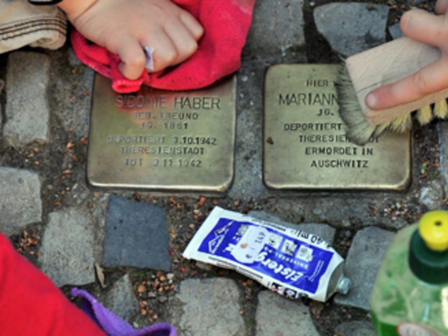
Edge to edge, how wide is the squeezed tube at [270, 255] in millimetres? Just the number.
37
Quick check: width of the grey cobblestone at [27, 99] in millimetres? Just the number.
28
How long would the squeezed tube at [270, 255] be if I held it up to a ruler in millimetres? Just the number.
100
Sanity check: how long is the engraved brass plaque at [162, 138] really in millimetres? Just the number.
97
